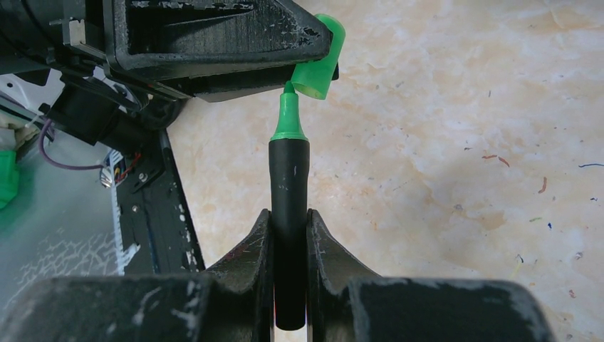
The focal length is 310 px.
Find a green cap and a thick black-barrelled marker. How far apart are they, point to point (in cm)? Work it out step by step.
Green cap: pixel (313, 73), depth: about 13.2 cm
Thick black-barrelled marker: pixel (288, 145), depth: about 11.5 cm
Difference across the image: about 3.4 cm
Depth difference = 13.2 - 11.5 = 1.7 cm
Straight-line distance = sqrt(difference across the image^2 + depth difference^2) = sqrt(3.4^2 + 1.7^2) = 3.8 cm
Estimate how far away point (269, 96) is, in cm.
43.9
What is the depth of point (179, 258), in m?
0.39
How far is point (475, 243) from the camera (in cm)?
25.3
